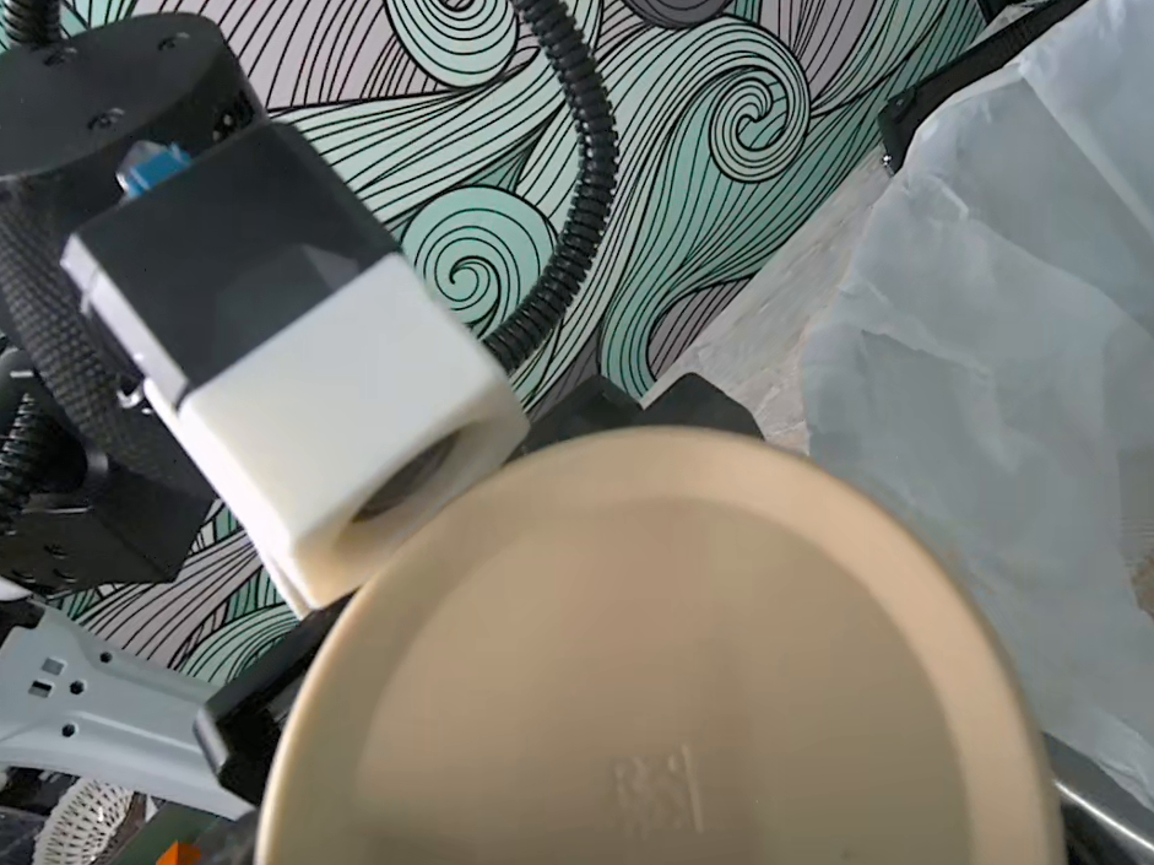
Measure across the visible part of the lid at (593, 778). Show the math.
Physical span: about 7.5 cm
Endpoints: (271, 778), (1047, 778)
Span in pixels = 1047 - 271 = 776 px
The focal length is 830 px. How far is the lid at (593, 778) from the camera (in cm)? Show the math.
Distance from the camera = focal length * physical span / span in pixels = 830 * 7.5 / 776 = 8.0 cm
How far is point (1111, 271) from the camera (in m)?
0.299
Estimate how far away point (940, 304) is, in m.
0.256
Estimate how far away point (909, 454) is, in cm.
23.4
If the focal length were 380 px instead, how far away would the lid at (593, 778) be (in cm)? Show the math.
Distance from the camera = focal length * physical span / span in pixels = 380 * 7.5 / 776 = 3.7 cm
